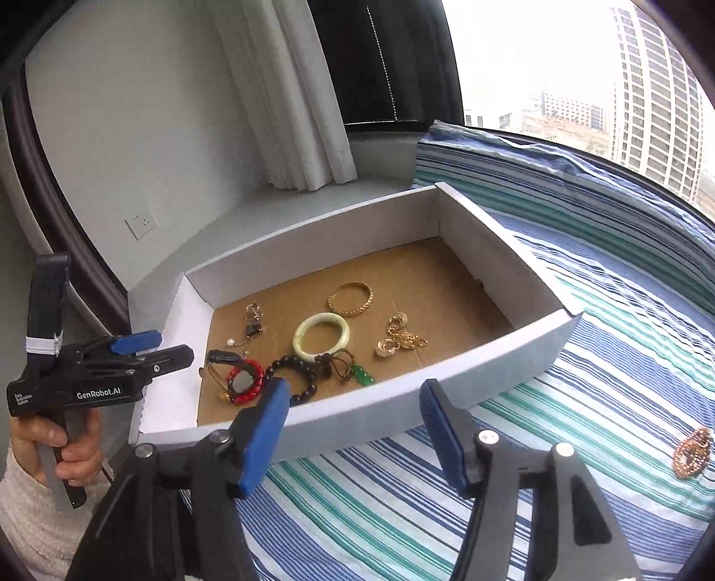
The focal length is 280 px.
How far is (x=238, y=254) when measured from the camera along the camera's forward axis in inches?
15.53

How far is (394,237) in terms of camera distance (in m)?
0.438

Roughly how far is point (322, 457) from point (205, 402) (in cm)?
19.1

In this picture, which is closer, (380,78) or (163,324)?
(163,324)

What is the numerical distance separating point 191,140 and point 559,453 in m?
1.011

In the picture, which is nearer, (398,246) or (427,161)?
(398,246)

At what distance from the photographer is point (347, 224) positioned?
402mm

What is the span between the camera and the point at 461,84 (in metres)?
0.484

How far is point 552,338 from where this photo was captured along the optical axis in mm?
207

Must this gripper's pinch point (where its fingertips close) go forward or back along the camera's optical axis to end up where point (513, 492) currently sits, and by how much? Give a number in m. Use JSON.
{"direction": "back", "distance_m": 0.077}

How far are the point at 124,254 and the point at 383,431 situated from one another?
36.86 inches

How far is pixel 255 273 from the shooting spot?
1.395ft

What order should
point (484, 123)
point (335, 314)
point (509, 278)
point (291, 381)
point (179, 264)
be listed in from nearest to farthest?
point (509, 278) < point (291, 381) < point (335, 314) < point (484, 123) < point (179, 264)

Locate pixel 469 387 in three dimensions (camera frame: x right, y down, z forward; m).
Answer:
(0.102, 0.072, 0.221)

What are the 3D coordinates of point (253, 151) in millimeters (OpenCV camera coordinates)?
(-359, -545, 804)

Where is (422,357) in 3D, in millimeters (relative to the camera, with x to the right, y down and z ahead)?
(78, 59, 311)

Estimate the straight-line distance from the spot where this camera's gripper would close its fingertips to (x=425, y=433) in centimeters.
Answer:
17.0

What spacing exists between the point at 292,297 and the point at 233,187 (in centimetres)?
65.1

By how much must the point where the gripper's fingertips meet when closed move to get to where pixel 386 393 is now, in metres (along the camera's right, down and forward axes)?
(0.023, 0.029, 0.070)

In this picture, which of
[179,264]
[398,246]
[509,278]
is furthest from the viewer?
[179,264]

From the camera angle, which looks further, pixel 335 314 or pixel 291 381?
pixel 335 314

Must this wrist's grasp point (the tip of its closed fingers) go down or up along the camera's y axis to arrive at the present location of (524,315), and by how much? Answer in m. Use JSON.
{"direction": "up", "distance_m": 0.026}

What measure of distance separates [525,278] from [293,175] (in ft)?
2.351

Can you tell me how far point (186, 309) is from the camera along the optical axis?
37.4 cm

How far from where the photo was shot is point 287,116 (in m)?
0.589

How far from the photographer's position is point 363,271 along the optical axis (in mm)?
437

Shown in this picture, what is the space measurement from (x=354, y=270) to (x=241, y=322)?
0.203 m
